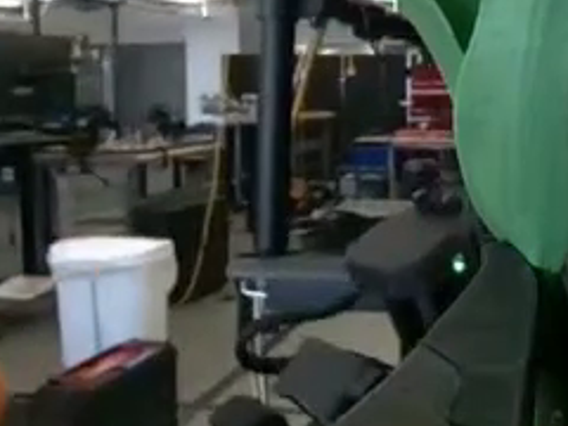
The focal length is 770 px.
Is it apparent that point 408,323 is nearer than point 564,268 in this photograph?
No

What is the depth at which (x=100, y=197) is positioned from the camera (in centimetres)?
519.1

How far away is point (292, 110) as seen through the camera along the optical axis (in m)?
1.102

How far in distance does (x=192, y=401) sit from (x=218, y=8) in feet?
10.279

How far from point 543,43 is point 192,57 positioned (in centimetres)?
552.6

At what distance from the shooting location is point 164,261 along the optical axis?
3225 mm

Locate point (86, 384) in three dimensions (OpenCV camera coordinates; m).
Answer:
(-0.532, 0.477, 2.403)

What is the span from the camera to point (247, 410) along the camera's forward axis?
0.446m

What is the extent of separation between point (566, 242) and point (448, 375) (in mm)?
39

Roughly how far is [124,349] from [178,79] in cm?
307.6

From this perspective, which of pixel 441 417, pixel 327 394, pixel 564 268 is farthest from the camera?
pixel 327 394

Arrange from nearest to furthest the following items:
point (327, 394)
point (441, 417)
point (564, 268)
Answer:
1. point (441, 417)
2. point (564, 268)
3. point (327, 394)

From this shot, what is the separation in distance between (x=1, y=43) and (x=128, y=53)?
1227 mm

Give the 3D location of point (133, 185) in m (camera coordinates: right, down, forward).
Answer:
(-0.900, -0.182, 5.159)

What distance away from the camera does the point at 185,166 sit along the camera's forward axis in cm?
535.2

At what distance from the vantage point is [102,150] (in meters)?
4.910

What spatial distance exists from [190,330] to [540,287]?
12.742ft

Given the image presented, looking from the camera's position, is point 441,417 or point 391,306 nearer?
point 441,417

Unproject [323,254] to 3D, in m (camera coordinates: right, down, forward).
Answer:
(0.055, 0.055, 1.058)

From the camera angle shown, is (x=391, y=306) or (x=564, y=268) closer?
(x=564, y=268)

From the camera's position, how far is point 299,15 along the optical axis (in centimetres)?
107.0

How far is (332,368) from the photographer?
378 millimetres

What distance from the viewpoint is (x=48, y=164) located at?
4683 mm
